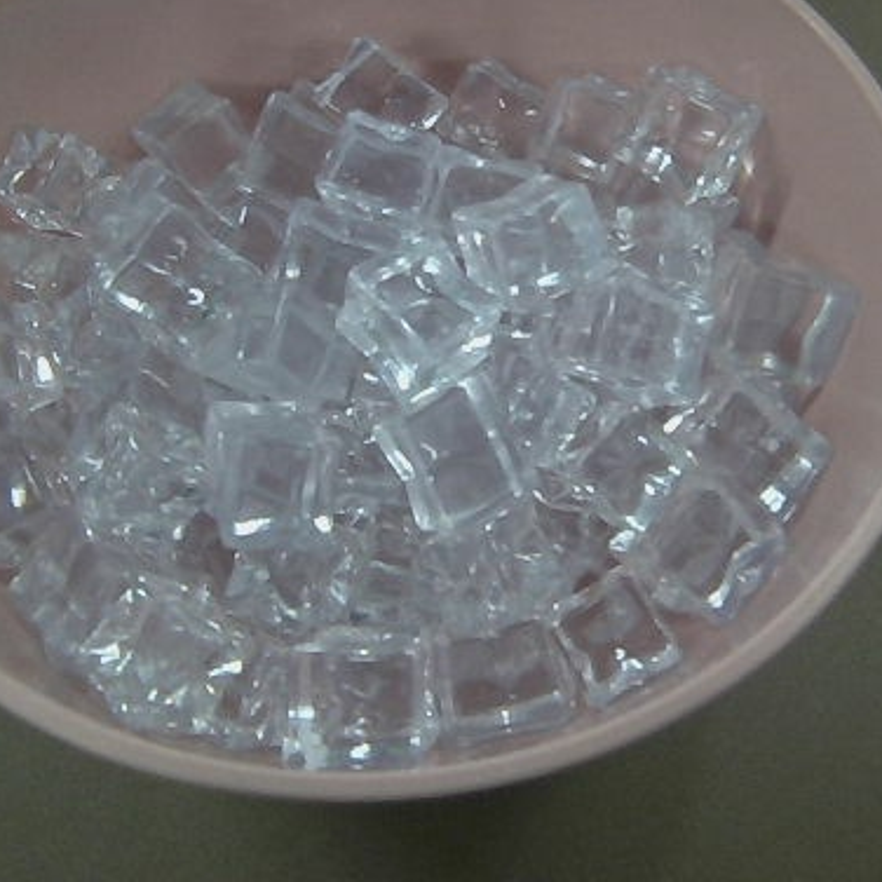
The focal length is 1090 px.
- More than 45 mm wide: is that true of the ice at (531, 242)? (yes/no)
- No.
